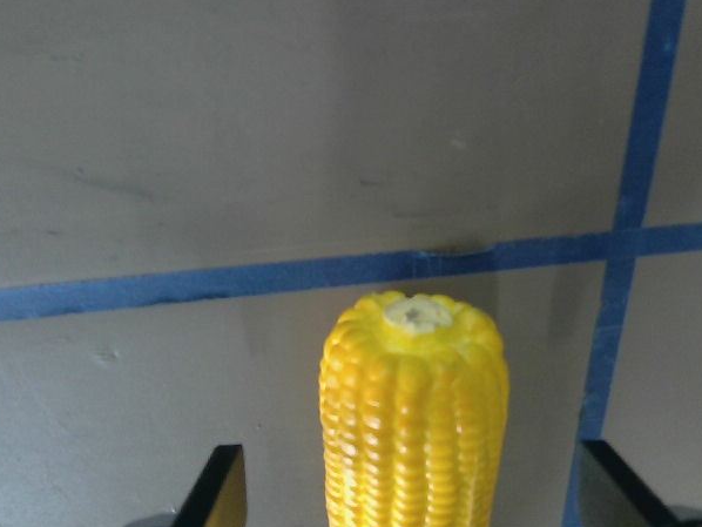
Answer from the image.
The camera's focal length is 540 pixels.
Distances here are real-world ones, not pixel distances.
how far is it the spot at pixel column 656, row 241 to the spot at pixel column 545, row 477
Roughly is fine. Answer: Around 10 centimeters.
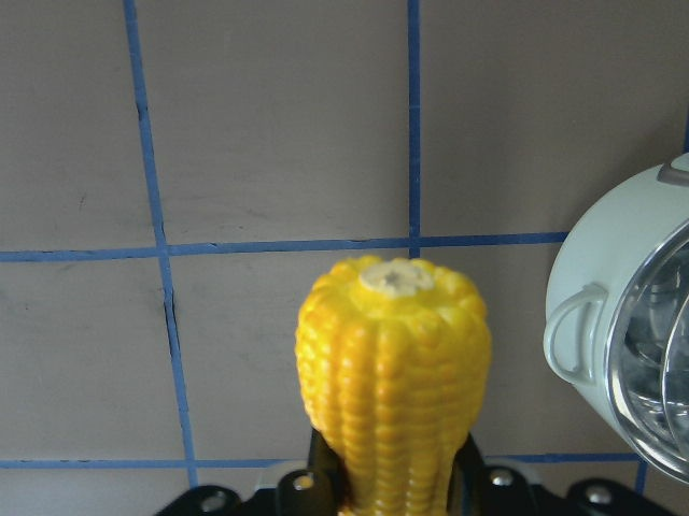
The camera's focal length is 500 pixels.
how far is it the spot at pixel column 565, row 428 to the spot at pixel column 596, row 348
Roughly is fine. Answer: Around 20 centimeters.
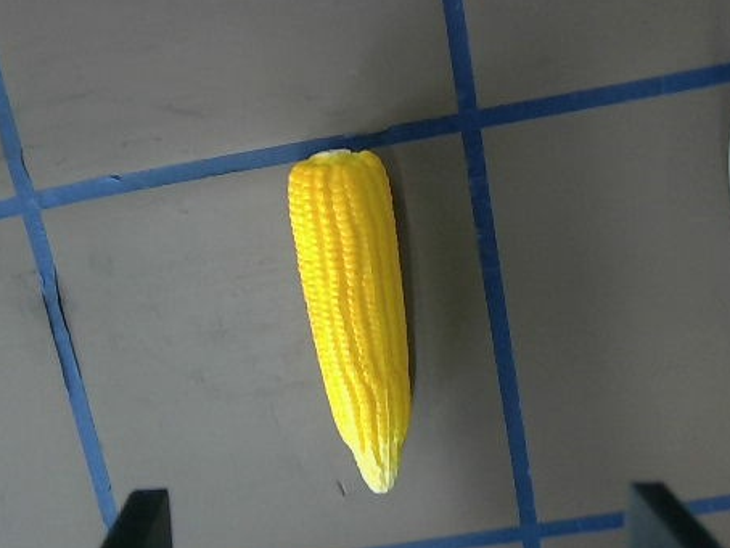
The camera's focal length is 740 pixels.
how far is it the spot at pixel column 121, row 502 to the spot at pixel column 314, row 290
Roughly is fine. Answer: Around 19 centimeters.
